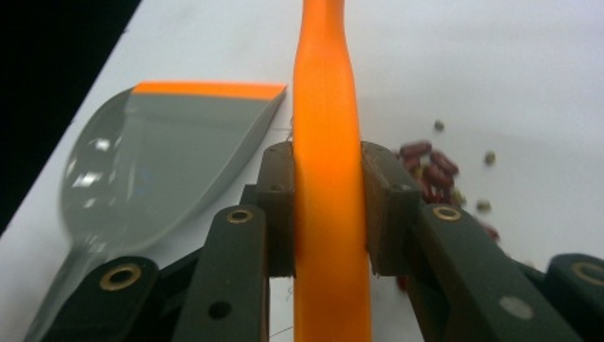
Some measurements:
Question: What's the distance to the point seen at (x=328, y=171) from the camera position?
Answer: 8.4 centimeters

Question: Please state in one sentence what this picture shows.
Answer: The picture shows a dark gripper above a white surface, with a long orange object between its jaws, a grey dustpan-like scoop to the left and scattered beans to the right.

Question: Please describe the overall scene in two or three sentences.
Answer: A white work surface fills most of the view, with a dark area visible at the upper left. A grey, scoop-shaped item with an orange edge lies on the left, and small reddish-brown and greenish beans or seeds are scattered on the right. In the foreground, the dark jaws of a gripper close around a long orange object.

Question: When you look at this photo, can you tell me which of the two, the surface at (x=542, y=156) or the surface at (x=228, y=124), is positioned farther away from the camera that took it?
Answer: the surface at (x=228, y=124)

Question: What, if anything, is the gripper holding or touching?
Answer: The gripper is holding a long, smooth orange object that resembles a handle.

